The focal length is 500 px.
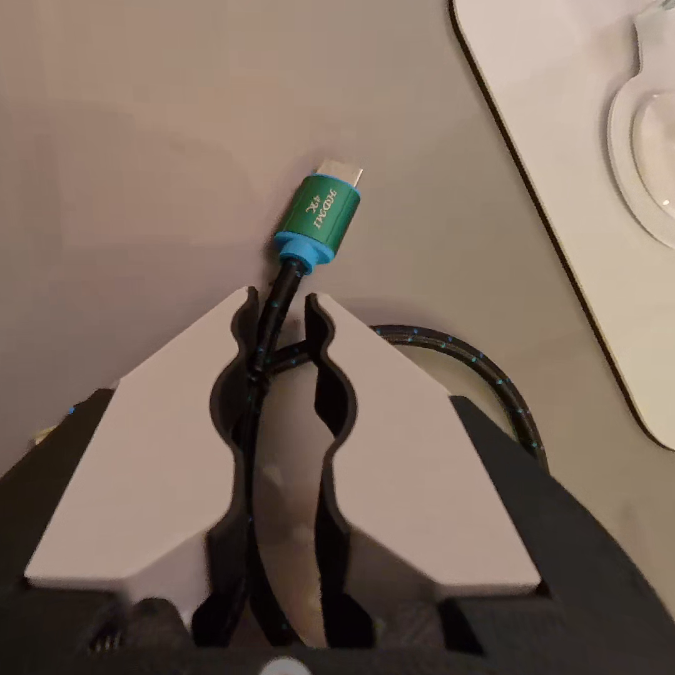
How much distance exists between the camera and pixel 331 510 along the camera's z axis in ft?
0.237

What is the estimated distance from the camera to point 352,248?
0.570ft

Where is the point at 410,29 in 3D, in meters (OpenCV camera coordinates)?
(0.026, -0.119, 0.201)

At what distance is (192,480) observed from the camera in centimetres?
7.4

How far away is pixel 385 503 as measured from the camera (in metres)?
0.074

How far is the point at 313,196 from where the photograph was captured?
0.512ft

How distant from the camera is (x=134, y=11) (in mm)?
151

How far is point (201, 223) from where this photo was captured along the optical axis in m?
0.150

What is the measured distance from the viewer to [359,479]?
0.078 metres

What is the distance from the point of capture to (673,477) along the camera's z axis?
0.228 meters
